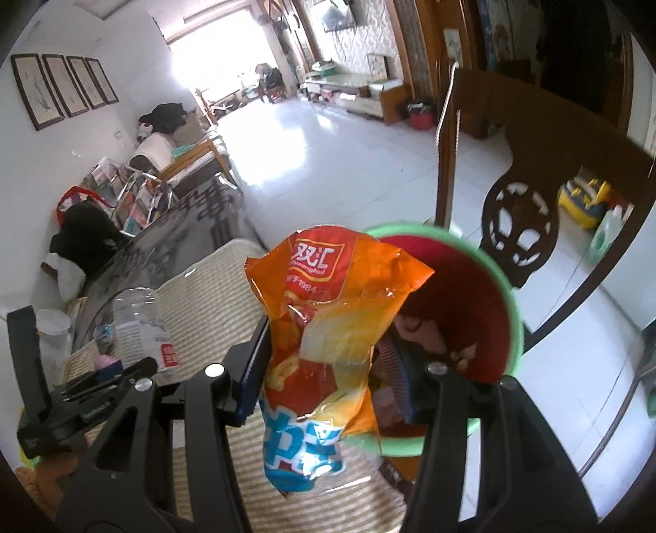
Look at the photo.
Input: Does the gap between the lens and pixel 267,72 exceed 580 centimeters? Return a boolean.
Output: False
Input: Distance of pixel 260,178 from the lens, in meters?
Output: 2.184 meters.
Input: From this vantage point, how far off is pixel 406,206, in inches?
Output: 55.9 inches.
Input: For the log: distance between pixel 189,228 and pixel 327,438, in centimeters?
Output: 59.7 centimeters.
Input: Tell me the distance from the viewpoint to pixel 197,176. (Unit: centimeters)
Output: 183.4 centimeters.
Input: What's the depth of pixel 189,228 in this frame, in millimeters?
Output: 556 millimeters.
